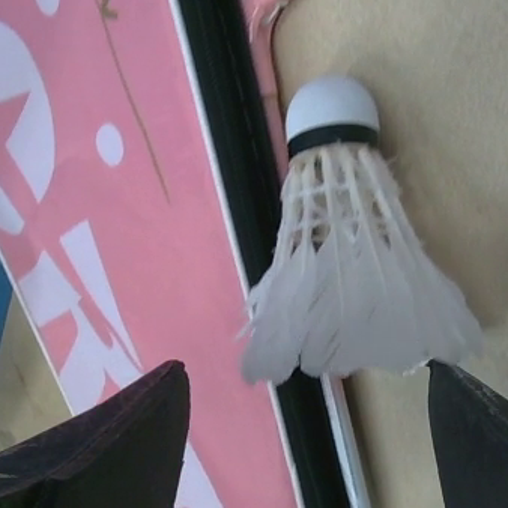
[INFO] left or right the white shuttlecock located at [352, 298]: Right
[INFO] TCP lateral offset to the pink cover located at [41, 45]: Left 105 millimetres
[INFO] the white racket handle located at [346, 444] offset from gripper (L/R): Right 13 millimetres
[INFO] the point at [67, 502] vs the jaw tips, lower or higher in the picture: Lower
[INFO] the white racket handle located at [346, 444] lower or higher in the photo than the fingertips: Lower
